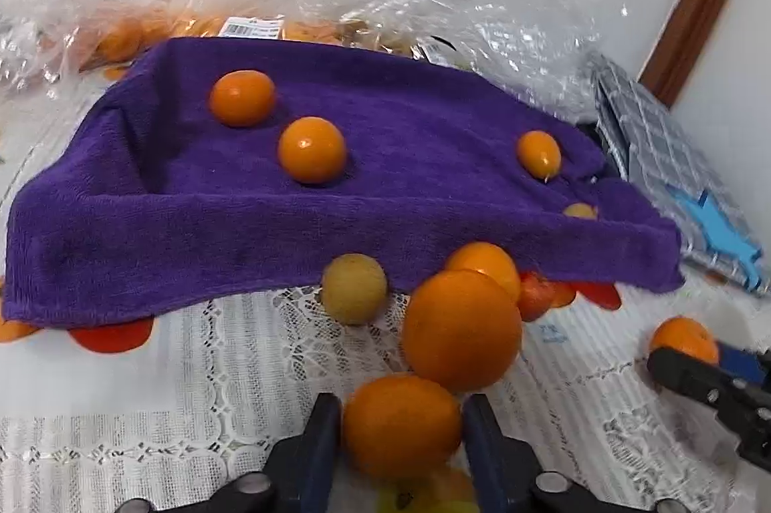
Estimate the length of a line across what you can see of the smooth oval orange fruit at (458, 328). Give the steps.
Actual size ≈ 4.0 cm
Endpoints: (408, 303), (515, 357)
Size in the image = √((515 - 408)² + (357 - 303)²) = 120 px
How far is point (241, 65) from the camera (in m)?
0.244
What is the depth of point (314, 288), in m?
0.162
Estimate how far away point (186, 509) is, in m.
0.072
